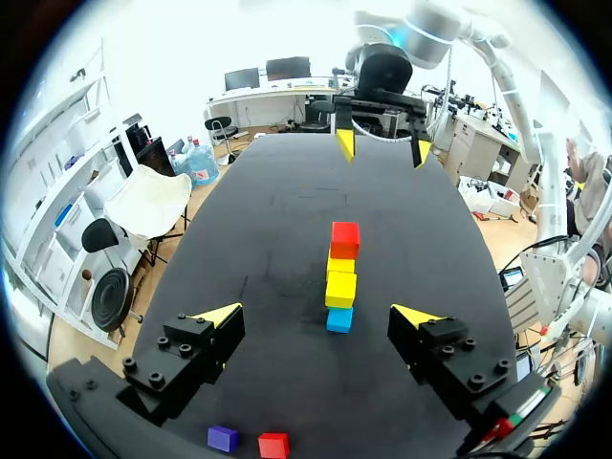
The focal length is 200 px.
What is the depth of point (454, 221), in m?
0.393
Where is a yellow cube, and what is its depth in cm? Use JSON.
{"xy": [340, 291], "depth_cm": 20.5}
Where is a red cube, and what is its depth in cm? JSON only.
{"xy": [345, 231], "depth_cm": 21.9}
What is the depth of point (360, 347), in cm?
23.8
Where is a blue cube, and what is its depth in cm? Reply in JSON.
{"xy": [340, 316], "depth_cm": 24.0}
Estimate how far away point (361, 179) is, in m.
0.495
